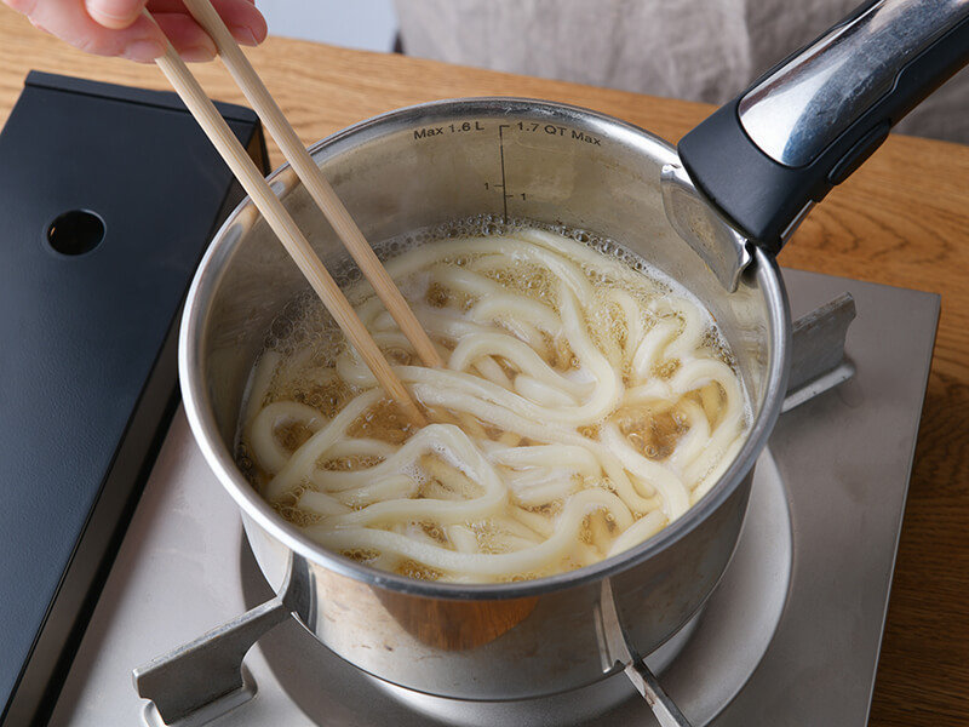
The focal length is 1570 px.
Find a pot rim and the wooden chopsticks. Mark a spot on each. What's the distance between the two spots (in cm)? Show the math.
Pot rim: at (430, 587), depth ≈ 38.4 cm
Wooden chopsticks: at (287, 222), depth ≈ 45.1 cm
Gap across the image ≈ 10.5 cm
Depth gap = 45.1 - 38.4 = 6.7 cm
Straight-line distance = sqrt(gap across the image^2 + depth gap^2) = sqrt(10.5^2 + 6.7^2) = 12.5 cm
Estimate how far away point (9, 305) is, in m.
0.54
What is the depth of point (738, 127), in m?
0.43
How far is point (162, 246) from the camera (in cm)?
55.8
